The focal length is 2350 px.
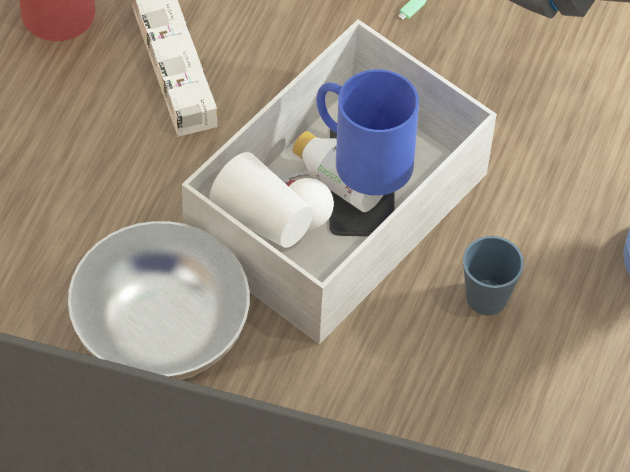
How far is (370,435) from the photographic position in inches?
76.67

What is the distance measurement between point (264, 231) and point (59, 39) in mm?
430

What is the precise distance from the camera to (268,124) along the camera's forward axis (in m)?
2.63

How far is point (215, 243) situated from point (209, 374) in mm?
143

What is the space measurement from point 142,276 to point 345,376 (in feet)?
0.83

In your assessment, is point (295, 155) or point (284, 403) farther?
point (295, 155)

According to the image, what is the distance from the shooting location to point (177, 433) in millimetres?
2039

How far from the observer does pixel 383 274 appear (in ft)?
8.58

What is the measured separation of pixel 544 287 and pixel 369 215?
0.21 m

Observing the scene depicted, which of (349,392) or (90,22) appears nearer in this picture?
(349,392)

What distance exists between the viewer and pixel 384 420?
99.66 inches

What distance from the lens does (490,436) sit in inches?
99.39

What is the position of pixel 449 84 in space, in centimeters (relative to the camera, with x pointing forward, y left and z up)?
(262.4, -15.0, 17.0)

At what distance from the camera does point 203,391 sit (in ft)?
6.45

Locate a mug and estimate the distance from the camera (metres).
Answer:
(371, 149), 2.539 metres

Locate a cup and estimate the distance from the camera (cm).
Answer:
[261, 200], 251.5 cm

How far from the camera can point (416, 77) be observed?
265.8 centimetres

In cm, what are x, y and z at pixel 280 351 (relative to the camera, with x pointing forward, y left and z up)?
(257.3, 3.8, -12.7)

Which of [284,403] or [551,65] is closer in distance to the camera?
[284,403]
